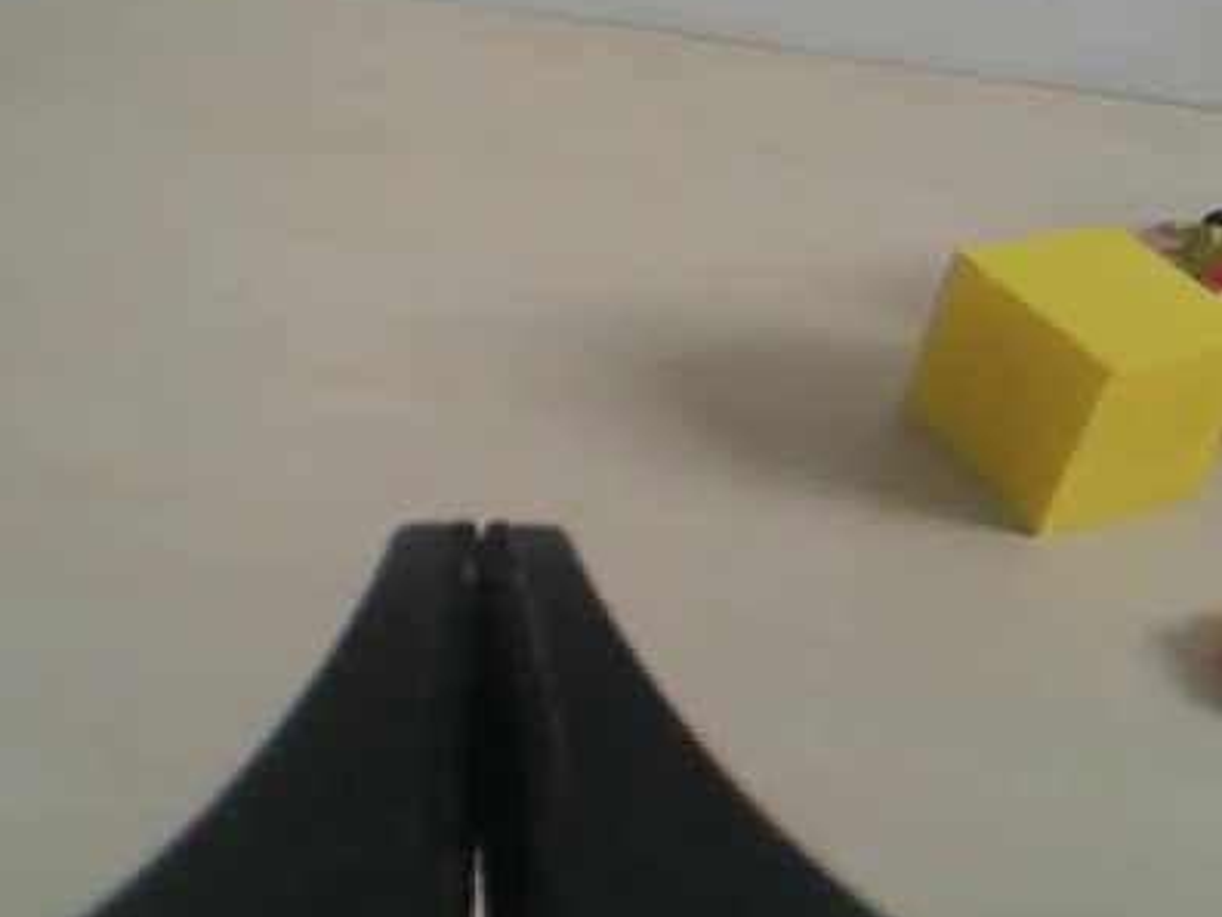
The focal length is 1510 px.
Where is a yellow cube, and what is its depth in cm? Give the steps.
Location: (1084, 372)
Edge pixels: (943, 285), (1204, 466)
Span in pixels = sqrt((1204 - 943)^2 + (466 - 285)^2) = 318 px
True span: about 8.9 cm
Distance from the camera = focal length * true span / span in pixels = 1510 * 8.9 / 318 = 42.3 cm
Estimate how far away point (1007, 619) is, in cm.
38.8
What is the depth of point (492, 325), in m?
0.47
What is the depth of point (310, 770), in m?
0.08
